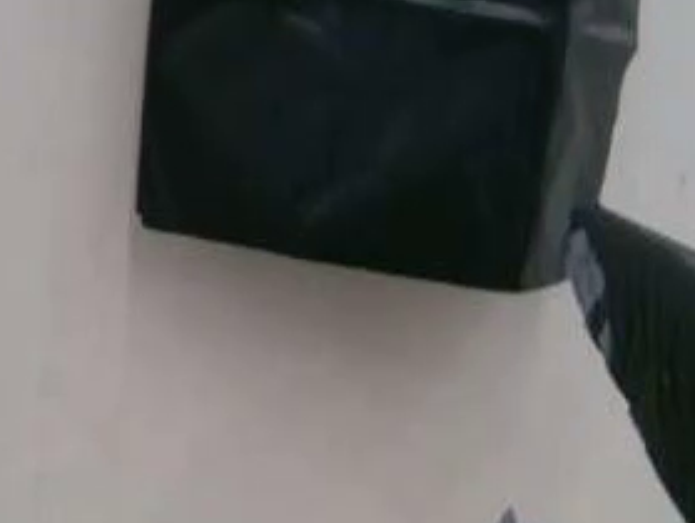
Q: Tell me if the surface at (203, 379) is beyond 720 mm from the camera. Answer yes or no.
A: no
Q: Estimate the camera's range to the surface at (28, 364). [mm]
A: The surface at (28, 364) sits about 497 mm away.
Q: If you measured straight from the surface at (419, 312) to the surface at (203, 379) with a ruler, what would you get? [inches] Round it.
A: Approximately 6 in.
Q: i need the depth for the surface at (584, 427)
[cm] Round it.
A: 68 cm, roughly.
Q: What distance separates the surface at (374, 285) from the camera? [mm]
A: About 570 mm from the camera.
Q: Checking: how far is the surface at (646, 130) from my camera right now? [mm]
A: That's 606 mm.
